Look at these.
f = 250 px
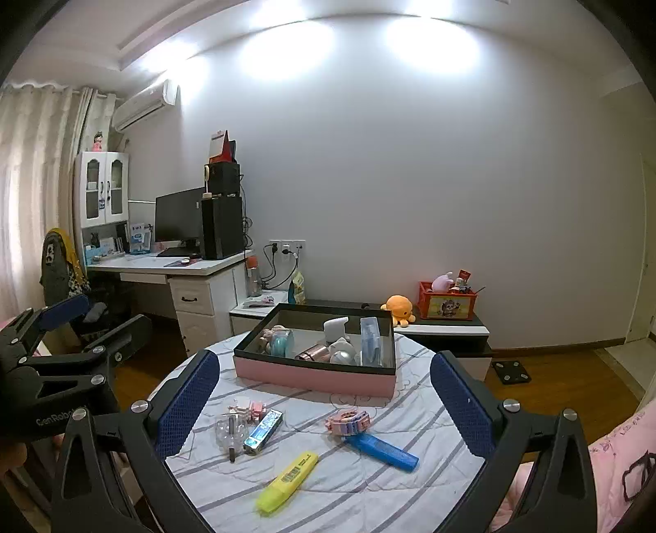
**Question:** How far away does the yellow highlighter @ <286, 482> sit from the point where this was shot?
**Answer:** Around 21.1 cm.

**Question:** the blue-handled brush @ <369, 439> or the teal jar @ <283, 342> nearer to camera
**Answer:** The blue-handled brush is closest.

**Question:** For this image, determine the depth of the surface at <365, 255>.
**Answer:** Close to 152.9 cm.

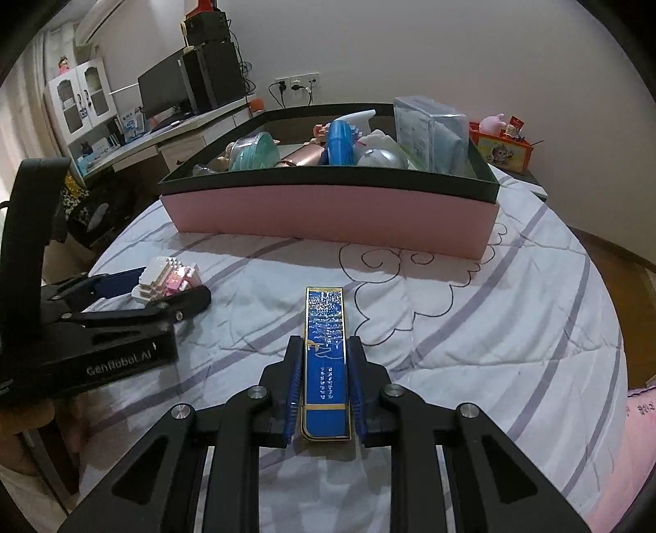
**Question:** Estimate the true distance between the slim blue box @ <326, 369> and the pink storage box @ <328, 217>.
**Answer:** Roughly 10.2 cm in a straight line.

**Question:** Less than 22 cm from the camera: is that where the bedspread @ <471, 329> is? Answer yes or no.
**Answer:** yes

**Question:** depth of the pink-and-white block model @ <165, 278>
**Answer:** That's 15.2 cm.

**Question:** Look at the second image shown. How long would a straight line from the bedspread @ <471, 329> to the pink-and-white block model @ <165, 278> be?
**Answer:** roughly 19.5 cm

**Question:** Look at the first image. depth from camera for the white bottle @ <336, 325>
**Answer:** I'd estimate 52.9 cm.

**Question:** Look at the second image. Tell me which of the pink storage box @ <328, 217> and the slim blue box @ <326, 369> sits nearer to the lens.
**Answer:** The slim blue box is nearer.

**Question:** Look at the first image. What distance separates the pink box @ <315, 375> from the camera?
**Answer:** Depth: 38.6 cm.

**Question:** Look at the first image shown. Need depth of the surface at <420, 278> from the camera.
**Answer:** Maybe 149.4 cm.

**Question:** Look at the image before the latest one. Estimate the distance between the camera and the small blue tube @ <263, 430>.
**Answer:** Roughly 29.1 cm.

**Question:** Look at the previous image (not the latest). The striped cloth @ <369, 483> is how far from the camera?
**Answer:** 21.7 cm.

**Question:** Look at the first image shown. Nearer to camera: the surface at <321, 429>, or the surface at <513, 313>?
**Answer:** The surface at <321, 429> is nearer.

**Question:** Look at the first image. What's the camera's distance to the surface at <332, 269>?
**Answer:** 159.7 cm or so.

